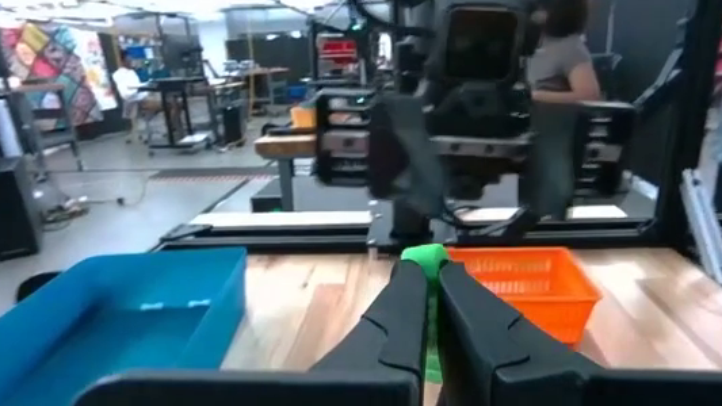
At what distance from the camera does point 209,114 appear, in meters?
5.458 meters.
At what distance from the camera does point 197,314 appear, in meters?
0.506 meters.
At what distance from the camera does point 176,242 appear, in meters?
0.677 meters.
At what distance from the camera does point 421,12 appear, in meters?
0.295 meters.
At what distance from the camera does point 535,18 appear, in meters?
0.244 meters.
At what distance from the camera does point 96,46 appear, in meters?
4.970 meters.
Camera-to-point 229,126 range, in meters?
5.353 meters.
